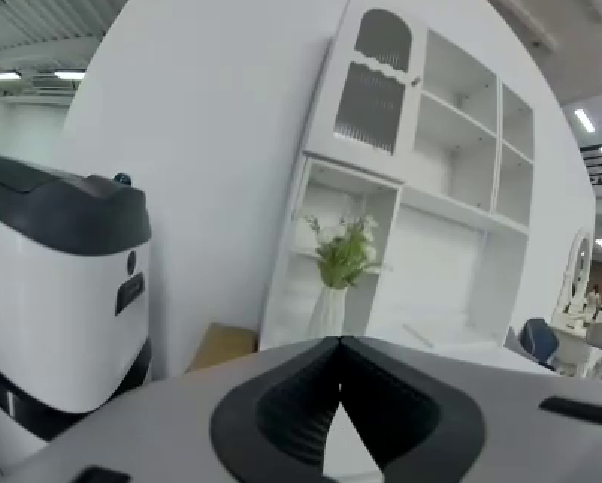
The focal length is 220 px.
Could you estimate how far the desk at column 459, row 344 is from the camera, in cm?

69.3cm

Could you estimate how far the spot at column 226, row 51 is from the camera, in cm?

69.6cm

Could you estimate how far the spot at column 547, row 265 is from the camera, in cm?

101.6cm

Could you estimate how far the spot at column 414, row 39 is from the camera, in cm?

52.4cm

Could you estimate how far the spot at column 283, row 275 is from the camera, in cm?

56.4cm

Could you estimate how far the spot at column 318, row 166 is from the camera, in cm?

57.2cm

